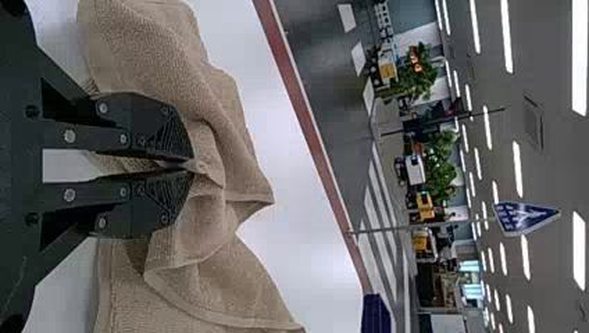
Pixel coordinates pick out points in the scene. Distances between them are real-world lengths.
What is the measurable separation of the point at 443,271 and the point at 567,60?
7.084m

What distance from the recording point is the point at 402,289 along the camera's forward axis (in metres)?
6.576

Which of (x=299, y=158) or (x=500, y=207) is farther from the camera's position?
(x=500, y=207)

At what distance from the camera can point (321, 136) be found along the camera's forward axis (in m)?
3.411

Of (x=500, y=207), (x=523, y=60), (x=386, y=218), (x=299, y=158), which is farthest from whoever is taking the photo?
(x=386, y=218)

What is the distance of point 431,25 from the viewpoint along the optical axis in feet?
40.446

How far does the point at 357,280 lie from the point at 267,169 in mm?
467

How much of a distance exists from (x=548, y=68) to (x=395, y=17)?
32.827ft

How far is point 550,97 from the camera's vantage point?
13.481ft

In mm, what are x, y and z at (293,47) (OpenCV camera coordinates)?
(-9, -1231, 3145)

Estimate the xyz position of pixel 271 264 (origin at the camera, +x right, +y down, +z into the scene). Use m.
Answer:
(-0.032, 0.138, 0.419)

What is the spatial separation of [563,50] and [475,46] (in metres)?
4.563

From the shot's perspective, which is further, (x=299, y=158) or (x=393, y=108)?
(x=393, y=108)

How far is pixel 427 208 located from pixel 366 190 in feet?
14.550

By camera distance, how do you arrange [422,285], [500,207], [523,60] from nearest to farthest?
[500,207], [523,60], [422,285]

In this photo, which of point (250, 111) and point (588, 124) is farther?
point (588, 124)

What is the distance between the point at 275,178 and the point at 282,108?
142 millimetres

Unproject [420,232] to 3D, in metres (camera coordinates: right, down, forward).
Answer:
(3.520, 1.888, 8.404)

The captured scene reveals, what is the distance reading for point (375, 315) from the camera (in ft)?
6.791

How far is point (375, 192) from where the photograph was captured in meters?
5.733

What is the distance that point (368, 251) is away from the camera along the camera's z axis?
441.2cm

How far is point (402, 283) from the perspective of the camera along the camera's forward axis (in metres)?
6.737

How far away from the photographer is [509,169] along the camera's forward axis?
22.315 ft
